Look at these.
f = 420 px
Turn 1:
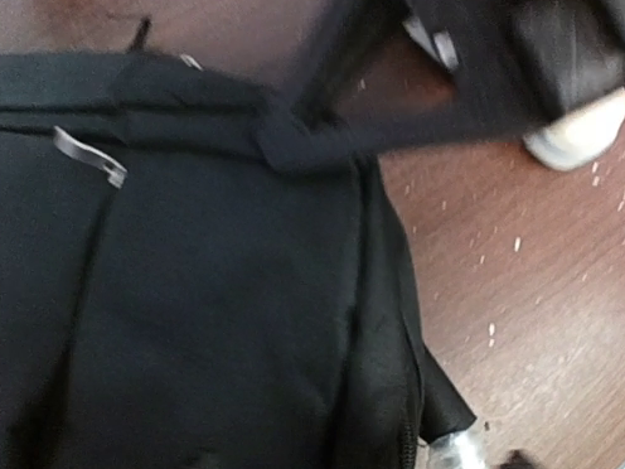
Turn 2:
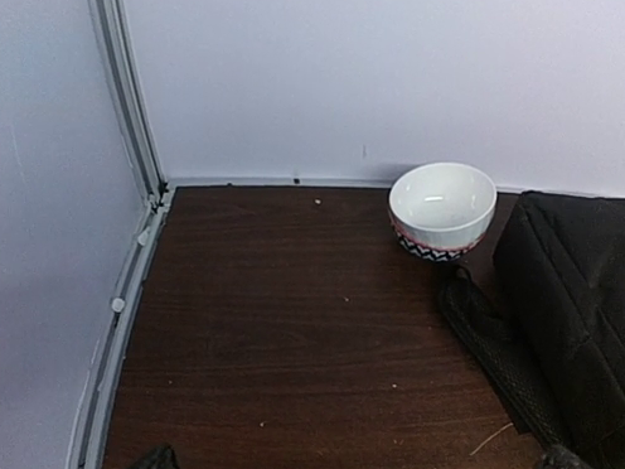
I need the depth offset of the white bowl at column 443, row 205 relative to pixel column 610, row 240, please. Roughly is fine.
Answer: Around 12 centimeters
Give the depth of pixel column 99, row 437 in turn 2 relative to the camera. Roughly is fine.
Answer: Around 35 centimeters
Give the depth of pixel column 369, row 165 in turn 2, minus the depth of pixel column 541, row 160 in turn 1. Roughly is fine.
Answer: 36 centimeters
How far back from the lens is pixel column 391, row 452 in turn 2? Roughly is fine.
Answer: Around 34 centimeters
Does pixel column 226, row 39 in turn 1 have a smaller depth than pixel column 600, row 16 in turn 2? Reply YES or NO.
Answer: YES
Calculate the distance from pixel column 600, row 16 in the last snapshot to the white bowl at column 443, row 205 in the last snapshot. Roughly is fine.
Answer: Around 33 centimeters
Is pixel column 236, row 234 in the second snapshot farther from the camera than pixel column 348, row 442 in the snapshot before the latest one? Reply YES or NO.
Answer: YES
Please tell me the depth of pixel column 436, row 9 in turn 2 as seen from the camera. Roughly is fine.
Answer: Around 42 centimeters
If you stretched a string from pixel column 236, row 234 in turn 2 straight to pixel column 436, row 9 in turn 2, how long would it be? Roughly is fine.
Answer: Around 36 centimeters
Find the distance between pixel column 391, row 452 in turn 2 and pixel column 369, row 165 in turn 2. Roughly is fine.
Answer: Around 39 centimeters
